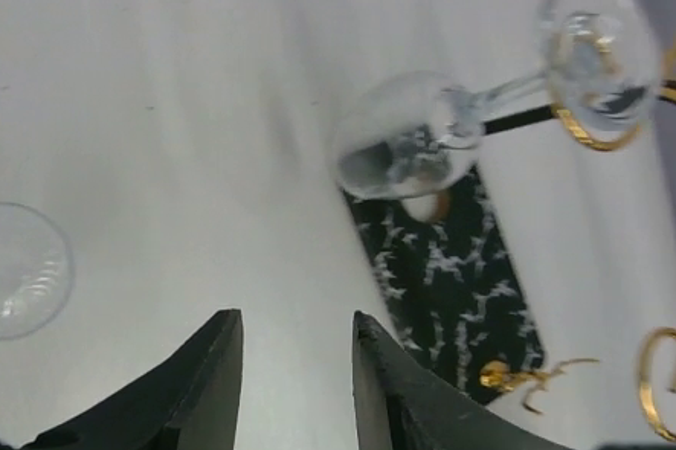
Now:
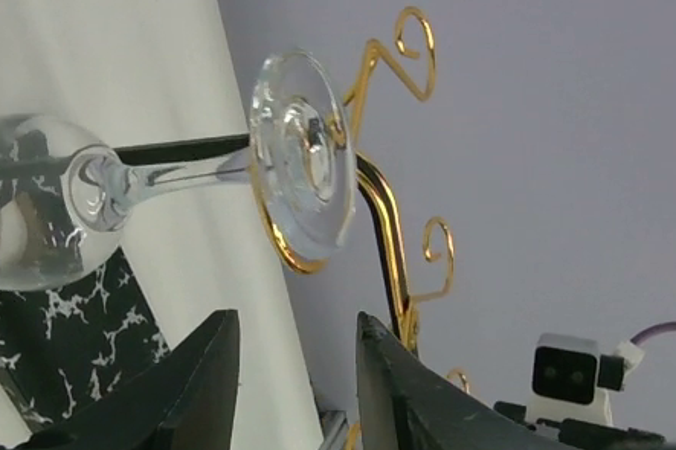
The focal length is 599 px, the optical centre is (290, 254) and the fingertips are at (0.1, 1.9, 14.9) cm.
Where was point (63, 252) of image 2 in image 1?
[432, 167]
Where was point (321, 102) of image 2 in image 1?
[609, 9]
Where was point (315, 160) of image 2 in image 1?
[610, 58]
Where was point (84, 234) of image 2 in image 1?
[445, 149]
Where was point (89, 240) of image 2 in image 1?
[449, 156]
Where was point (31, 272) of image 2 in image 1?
[409, 185]
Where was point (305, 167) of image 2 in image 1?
[600, 65]
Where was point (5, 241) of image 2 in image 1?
[394, 163]
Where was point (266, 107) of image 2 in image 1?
[546, 19]
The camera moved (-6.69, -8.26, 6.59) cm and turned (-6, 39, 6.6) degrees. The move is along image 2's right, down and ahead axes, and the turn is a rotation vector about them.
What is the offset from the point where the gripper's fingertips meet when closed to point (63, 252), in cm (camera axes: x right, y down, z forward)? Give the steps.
Same point in image 1: (432, 167)
Lens distortion: small
Corrected for the turn = (432, 167) rotated by (6, -39, -6.6) degrees = (-16, 97)
Disparity in y = 97 - 252 = -155 px
Pixels from centre = 97 - 254 = -157 px
Depth = (focal length · move down - pixels from centre · move ahead) / disparity = (599 · (-8.26) - (-157) · 6.59) / (-155) = (-4947.74 - (-1034.63)) / (-155) = -3913.11 / (-155) = 25.2 cm
Right of the camera = (x - centre x) · depth / focal length = (63 - 290) · 25.2 / 599 = -9.5 cm
Down from the camera = (y - centre y) · depth / focal length = (252 - 254) · 25.2 / 599 = -0.1 cm
Offset = (right, down, depth) - fingertips = (-9.5, -0.1, 25.2) - (0.1, 1.9, 14.9) = (-9.6, -2.0, 10.3) cm
If I closed now, would that point be between the fingertips? no
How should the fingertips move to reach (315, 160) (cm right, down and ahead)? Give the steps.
Same point in image 1: (610, 58)
Lens distortion: small
Corrected for the turn = (610, 58) rotated by (6, -39, -6.6) degrees = (152, -4)
Disparity in y = -4 - 160 = -164 px
Pixels from centre = -4 - 254 = -258 px
Depth = (focal length · move down - pixels from centre · move ahead) / disparity = (599 · (-8.26) - (-258) · 6.59) / (-164) = (-4947.74 - (-1700.22)) / (-164) = -3247.52 / (-164) = 19.8 cm
Right of the camera = (x - centre x) · depth / focal length = (315 - 290) · 19.8 / 599 = 0.8 cm
Down from the camera = (y - centre y) · depth / focal length = (160 - 254) · 19.8 / 599 = -3.1 cm
Offset = (right, down, depth) - fingertips = (0.8, -3.1, 19.8) - (0.1, 1.9, 14.9) = (0.7, -5.0, 4.9) cm
If I closed now, would that point be between the fingertips? no
